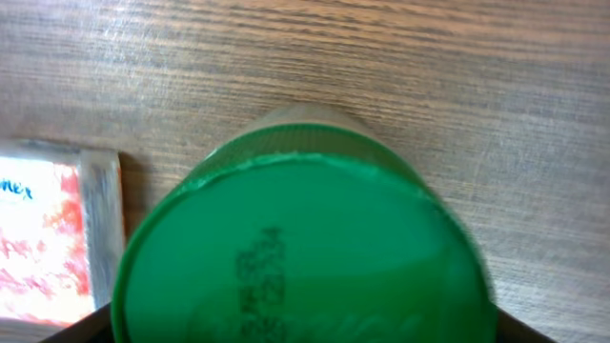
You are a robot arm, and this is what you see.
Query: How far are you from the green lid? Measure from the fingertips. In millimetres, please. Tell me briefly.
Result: About 44 millimeters.
